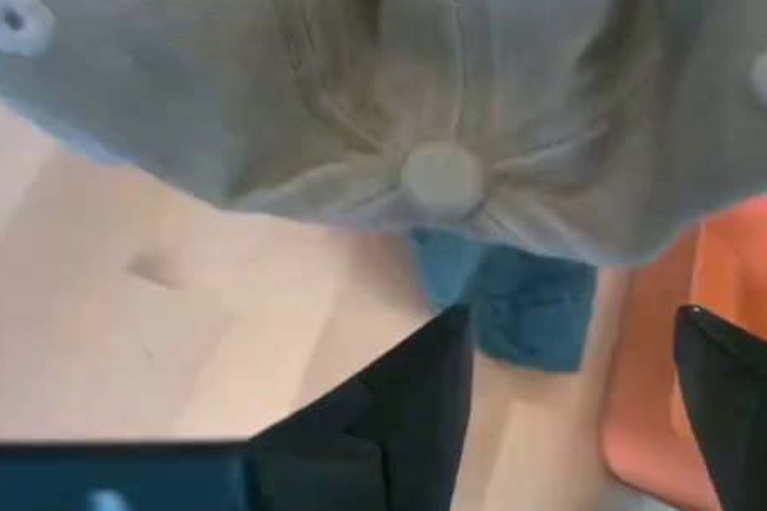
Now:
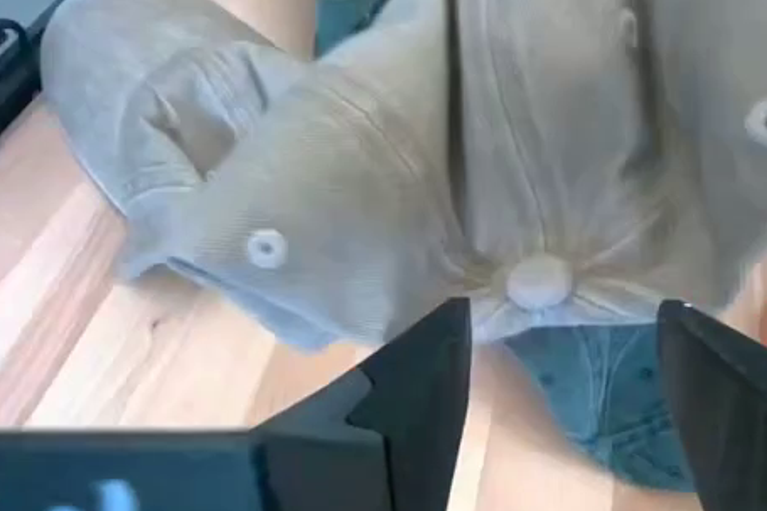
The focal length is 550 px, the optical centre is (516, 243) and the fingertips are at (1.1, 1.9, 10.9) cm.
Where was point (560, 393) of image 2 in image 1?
[432, 253]
